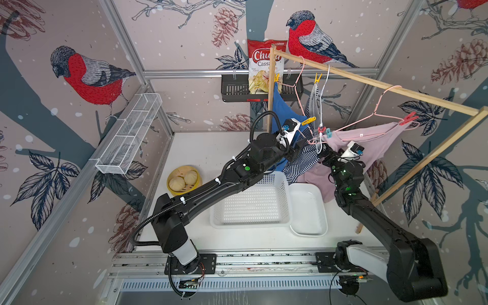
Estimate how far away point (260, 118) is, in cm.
46.9
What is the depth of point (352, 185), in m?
0.62
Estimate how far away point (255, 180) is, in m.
0.54
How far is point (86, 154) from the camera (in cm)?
65.1
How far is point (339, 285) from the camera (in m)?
0.71
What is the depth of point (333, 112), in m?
1.23
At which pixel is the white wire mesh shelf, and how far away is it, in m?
(116, 158), 0.708 m
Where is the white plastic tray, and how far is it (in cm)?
(306, 215), 87.9 cm
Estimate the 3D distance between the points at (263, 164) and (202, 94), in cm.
71.4
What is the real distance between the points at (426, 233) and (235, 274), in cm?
78.3
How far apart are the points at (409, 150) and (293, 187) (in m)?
0.52
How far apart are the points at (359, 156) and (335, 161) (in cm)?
8.8
